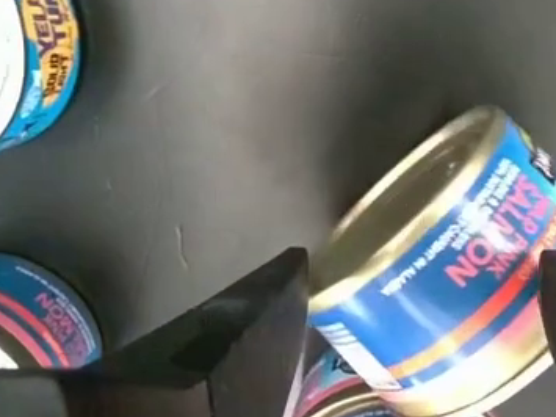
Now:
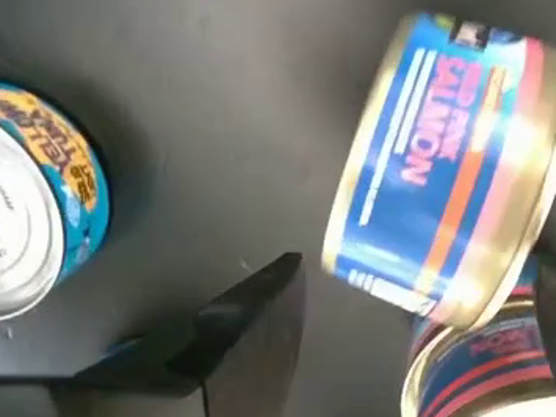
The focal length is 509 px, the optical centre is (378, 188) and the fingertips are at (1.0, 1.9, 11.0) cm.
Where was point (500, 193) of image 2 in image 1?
[522, 326]
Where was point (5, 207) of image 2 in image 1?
out of view
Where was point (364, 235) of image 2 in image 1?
[376, 303]
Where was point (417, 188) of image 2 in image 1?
[454, 287]
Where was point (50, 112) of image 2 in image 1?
out of view
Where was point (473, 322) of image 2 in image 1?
out of view
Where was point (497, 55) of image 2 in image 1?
out of view
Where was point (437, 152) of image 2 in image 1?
[488, 264]
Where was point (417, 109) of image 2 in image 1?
[487, 216]
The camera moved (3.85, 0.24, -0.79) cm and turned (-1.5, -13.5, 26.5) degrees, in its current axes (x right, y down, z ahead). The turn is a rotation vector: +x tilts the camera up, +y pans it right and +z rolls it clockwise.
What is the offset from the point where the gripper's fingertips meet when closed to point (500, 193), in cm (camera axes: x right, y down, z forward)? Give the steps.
In image 1: (522, 326)
Lens distortion: small
Without the rotation = (522, 326) rotated by (1.5, 13.5, -26.5) degrees = (709, 211)
Disparity in x = 709 - 500 = 209 px
Pixels from centre = 709 - 378 = 331 px
Depth = (focal length * move right - pixels from centre * move ahead) / disparity = (509 * 3.85 - 331 * (-0.79)) / 209 = (1959.65 - (-261.49)) / 209 = 2221.14 / 209 = 10.6 cm
Right of the camera = (x - centre x) * depth / focal length = (500 - 378) * 10.6 / 509 = 2.5 cm
Down from the camera = (y - centre y) * depth / focal length = (193 - 188) * 10.6 / 509 = 0.1 cm
Offset = (right, down, depth) - fingertips = (2.5, 0.1, 10.6) - (1.0, 1.9, 11.0) = (1.5, -1.8, -0.4) cm
Would closing now pinch that exact spot? maybe
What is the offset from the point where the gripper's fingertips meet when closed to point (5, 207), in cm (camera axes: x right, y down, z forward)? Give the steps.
In image 1: out of view, so can't triangulate
Depth: about 17.2 cm
Right of the camera: about -12.8 cm
Down from the camera: about 0.7 cm
Offset = (right, down, depth) - fingertips = (-12.8, 0.7, 17.2) - (1.0, 1.9, 11.0) = (-13.8, -1.2, 6.2) cm
Would closing now pinch that exact spot? no
